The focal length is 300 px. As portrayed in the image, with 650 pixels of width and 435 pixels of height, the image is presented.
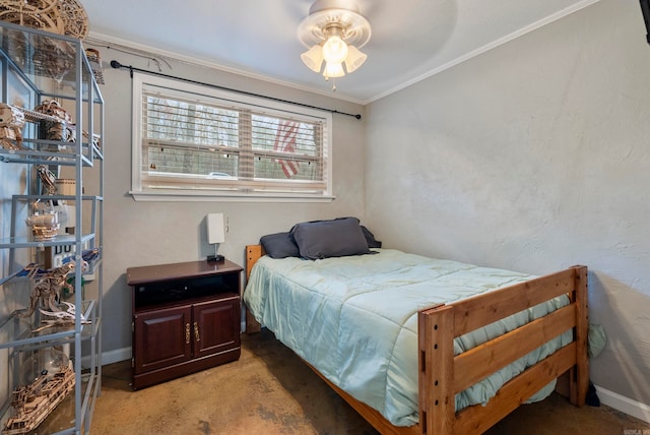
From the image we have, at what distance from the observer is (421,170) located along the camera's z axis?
2797 mm

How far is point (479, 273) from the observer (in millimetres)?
1970

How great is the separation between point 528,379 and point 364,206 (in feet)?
7.71

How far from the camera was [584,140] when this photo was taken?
180cm

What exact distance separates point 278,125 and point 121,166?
4.58 feet

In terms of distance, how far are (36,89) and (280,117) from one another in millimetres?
1766

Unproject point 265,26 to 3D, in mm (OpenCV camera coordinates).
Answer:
(-403, -1293, 2016)

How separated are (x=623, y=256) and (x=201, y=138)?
300 centimetres

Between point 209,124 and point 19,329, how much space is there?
1.83 meters

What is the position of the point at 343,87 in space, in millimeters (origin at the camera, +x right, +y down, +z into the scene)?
(193, -1331, 3051)

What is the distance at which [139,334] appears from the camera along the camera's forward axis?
6.06ft

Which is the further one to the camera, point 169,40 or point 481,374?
point 169,40

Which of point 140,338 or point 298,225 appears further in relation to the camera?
point 298,225

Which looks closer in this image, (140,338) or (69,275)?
(69,275)

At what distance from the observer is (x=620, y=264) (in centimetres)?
168

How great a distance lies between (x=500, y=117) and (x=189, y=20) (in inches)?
89.4

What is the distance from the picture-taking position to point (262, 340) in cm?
254

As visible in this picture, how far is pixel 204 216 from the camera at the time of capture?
2.51m

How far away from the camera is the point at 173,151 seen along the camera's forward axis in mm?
2428

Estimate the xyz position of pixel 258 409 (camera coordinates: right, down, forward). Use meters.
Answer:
(-0.38, 1.09, 1.69)

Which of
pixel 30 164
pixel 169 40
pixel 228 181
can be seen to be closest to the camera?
pixel 30 164

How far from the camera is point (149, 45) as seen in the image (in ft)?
7.36

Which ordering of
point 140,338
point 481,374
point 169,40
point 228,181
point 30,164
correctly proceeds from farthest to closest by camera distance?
point 228,181 > point 169,40 > point 140,338 > point 30,164 > point 481,374
